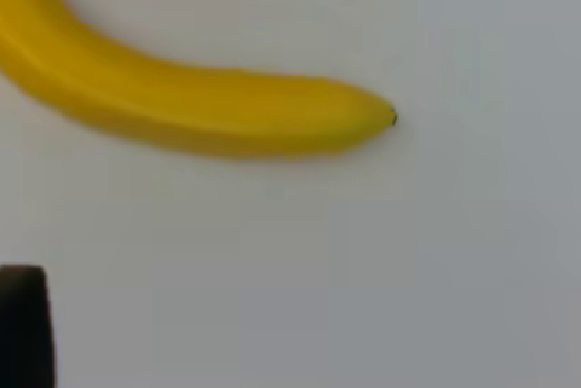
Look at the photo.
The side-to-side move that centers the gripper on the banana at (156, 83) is 7.2 cm left.
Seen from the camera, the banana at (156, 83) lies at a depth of 33.1 cm.
